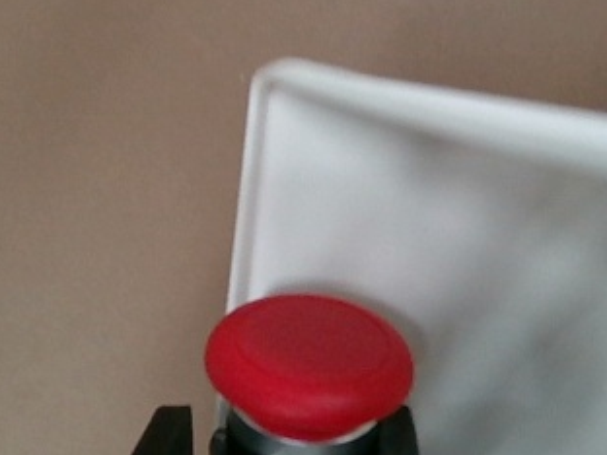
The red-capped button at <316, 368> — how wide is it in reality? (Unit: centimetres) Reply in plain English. Close to 3.9 cm.
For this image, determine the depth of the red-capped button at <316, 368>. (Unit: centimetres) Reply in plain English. That's 13.8 cm.
